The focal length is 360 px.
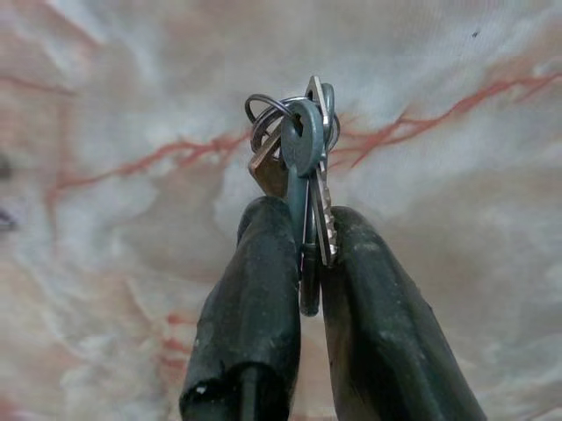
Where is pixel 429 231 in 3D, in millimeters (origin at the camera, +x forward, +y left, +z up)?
(158, -70, -11)

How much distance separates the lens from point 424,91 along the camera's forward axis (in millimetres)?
127

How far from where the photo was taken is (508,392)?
0.219 metres

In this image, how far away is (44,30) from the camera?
0.120 meters

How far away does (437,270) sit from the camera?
169 mm

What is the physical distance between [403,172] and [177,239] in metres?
0.106

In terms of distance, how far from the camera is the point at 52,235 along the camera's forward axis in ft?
0.551

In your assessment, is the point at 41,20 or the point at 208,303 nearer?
the point at 208,303

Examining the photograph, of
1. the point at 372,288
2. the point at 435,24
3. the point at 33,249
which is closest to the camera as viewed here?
the point at 372,288

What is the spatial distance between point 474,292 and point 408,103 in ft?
0.353

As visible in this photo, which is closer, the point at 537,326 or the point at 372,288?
the point at 372,288

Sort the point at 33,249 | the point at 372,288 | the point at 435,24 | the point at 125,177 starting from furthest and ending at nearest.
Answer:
1. the point at 33,249
2. the point at 125,177
3. the point at 435,24
4. the point at 372,288

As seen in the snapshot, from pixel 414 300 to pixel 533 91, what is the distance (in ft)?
0.363

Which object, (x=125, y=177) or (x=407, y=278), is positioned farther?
(x=125, y=177)

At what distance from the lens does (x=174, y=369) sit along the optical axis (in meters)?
0.221

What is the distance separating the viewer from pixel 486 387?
0.217m

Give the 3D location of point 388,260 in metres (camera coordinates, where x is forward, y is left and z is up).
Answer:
(0.069, -0.022, -0.011)

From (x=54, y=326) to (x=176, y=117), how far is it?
154 millimetres

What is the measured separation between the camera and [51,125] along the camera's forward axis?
13.9 cm

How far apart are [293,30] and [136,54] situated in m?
0.056

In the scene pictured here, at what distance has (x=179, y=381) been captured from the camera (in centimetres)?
22.7

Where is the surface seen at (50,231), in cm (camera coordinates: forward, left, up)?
(16.7, 10.7, -1.2)

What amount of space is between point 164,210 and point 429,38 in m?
0.125
